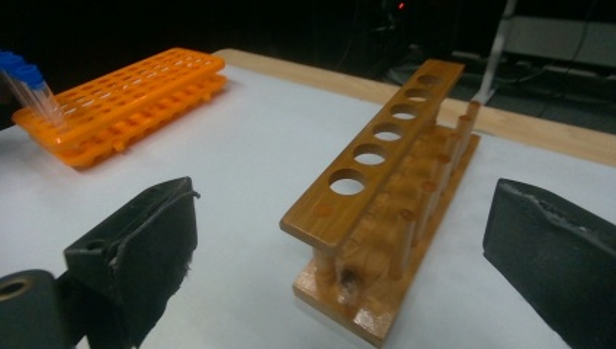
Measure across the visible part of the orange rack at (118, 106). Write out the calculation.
True size ≈ 22.3 cm
Edge pixels: (40, 143), (217, 72)
Size in the image = sqrt((217 - 40)^2 + (143 - 72)^2) = 191 px
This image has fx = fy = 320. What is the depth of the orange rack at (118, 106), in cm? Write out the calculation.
Depth = focal length * true size / size in the image = 320 * 22.3 / 191 = 37.4 cm
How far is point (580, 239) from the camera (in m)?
0.062
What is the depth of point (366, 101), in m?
0.433
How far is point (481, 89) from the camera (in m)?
1.551
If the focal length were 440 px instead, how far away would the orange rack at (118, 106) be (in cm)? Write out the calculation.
Depth = focal length * true size / size in the image = 440 * 22.3 / 191 = 51.4 cm
